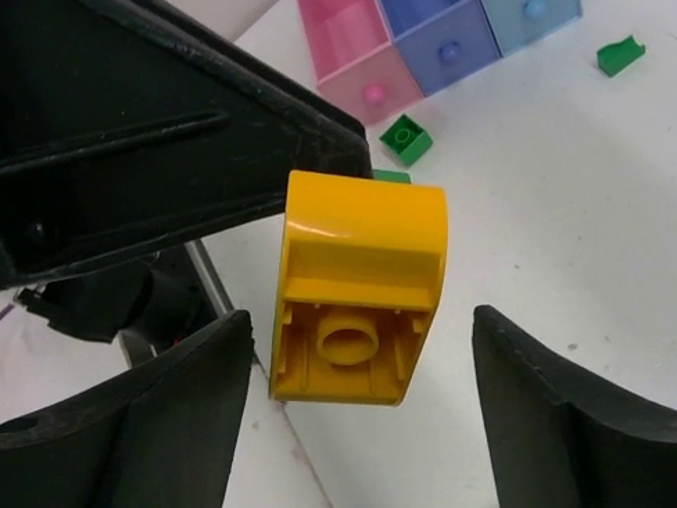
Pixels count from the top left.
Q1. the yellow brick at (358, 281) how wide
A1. Approx. 1.3 inches.

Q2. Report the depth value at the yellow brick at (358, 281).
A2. Approx. 4.3 inches.

